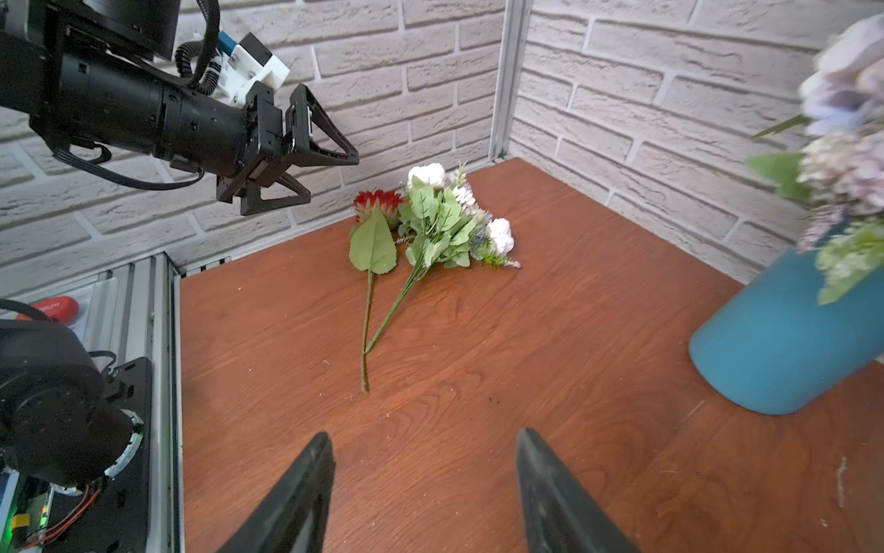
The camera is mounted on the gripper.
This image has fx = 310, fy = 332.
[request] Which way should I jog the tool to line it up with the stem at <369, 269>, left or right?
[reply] Left, that's it.
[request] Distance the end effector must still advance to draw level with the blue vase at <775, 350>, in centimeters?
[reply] Around 15.3 centimeters to go.
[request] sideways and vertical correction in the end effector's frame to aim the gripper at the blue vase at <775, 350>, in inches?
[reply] It's 12.5 inches right and 3.9 inches down.
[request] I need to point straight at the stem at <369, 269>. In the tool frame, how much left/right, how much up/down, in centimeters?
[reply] Go 7.4 centimeters left and 11.8 centimeters down.
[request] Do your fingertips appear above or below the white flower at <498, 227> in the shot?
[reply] In the shot, the fingertips are below the white flower at <498, 227>.
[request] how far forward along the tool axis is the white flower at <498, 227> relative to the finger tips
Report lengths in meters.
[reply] 0.382 meters.
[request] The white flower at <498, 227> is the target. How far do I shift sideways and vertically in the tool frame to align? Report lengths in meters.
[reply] It's 0.118 meters right and 0.070 meters down.
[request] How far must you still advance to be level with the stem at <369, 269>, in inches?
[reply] I'd say 13.7 inches.
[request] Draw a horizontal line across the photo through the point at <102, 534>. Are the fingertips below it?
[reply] No.
